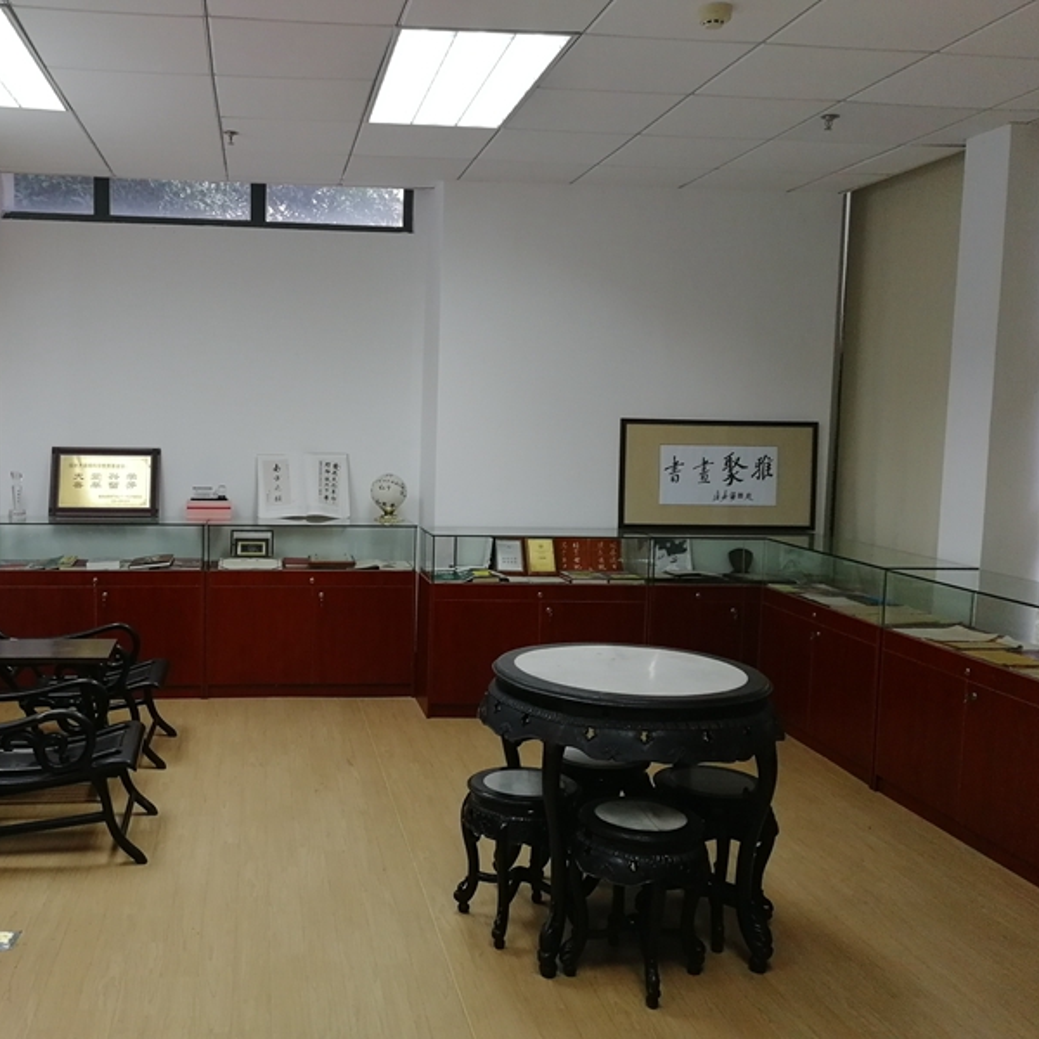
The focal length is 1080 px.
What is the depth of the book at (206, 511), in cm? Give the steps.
Opposite edges: (185, 511), (232, 512)
Real span ≈ 25.3 cm
Apparent span = √((232 − 185)² + (512 − 511)²) = 47 px
Distance from the camera = focal length × real span / apparent span = 1080 × 25.3 / 47 = 581.4 cm
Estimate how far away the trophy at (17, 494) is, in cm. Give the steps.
Opposite edges: (17, 471), (17, 522)
Real span ≈ 26.9 cm
Apparent span = 522 − 471 = 51 px
Distance from the camera = focal length × real span / apparent span = 1080 × 26.9 / 51 = 569.6 cm
